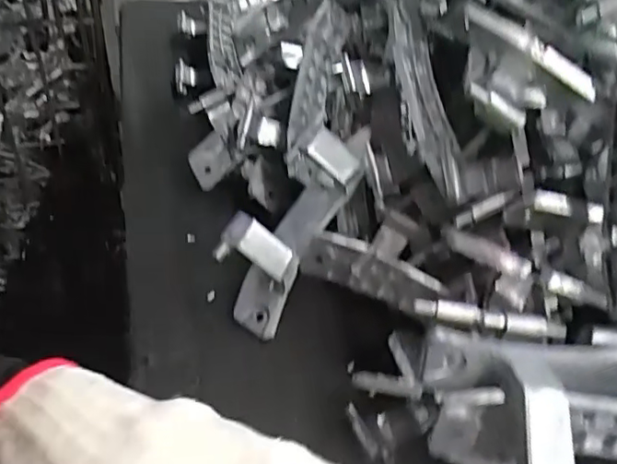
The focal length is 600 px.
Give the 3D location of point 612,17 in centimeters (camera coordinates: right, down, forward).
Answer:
(17.0, -12.0, 34.1)

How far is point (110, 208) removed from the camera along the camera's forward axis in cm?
79.3

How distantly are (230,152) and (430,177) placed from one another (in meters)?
0.149

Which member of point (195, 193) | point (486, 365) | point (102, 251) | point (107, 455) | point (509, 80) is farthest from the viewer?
point (102, 251)

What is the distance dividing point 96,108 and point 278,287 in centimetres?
47.9

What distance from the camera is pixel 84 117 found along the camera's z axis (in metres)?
0.713

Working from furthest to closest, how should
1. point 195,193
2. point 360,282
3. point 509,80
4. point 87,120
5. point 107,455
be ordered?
point 87,120, point 195,193, point 360,282, point 509,80, point 107,455

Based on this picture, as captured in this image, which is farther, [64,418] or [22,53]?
[22,53]

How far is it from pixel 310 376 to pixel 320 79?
0.678ft

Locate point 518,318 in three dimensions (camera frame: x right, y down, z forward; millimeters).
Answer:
(97, 40, 281)

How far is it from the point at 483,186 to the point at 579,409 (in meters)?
0.133

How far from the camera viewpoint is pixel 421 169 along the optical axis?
1.229ft

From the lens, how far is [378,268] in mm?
357

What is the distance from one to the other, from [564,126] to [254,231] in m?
0.190

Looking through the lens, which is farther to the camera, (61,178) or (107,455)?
(61,178)

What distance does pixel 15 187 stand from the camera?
2.390ft

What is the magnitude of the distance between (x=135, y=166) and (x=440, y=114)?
25.6 cm

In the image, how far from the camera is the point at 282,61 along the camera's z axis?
18.47 inches

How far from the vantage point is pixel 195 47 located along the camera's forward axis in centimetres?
56.1

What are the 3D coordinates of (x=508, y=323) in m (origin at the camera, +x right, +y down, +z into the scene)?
(0.092, 0.042, 0.279)

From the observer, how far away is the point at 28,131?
2.339 feet

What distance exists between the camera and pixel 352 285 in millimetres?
365
